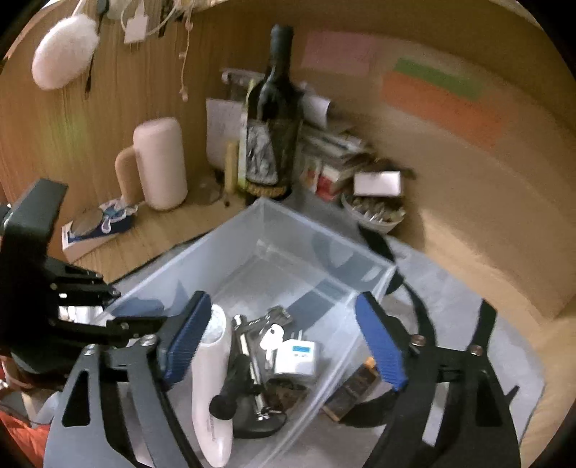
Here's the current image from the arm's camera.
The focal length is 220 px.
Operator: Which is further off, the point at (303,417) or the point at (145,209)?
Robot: The point at (145,209)
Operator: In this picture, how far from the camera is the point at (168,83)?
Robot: 0.271 m
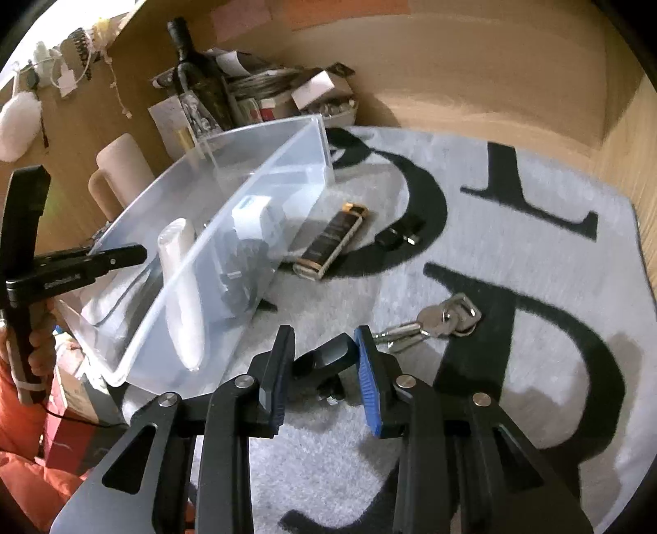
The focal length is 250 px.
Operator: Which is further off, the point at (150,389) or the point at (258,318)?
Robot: The point at (258,318)
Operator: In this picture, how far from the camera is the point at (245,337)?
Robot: 0.161 m
